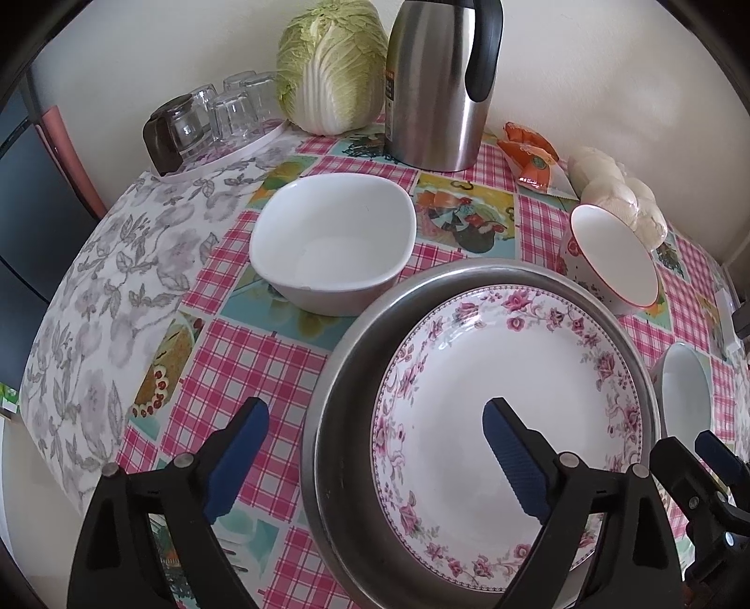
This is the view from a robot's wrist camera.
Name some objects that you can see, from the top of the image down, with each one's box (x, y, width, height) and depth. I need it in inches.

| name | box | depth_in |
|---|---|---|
| clear drinking glass | [243, 72, 42, 62] | 12.1 |
| clear drinking glass | [208, 90, 55, 51] | 11.4 |
| orange plastic packet | [504, 121, 55, 41] | 11.8 |
| orange plastic packet | [497, 140, 81, 60] | 10.4 |
| garlic bulb | [569, 154, 54, 43] | 9.7 |
| small white bowl | [249, 173, 167, 144] | 9.7 |
| round metal tray | [301, 259, 359, 350] | 4.1 |
| floral plate | [371, 285, 271, 307] | 5.3 |

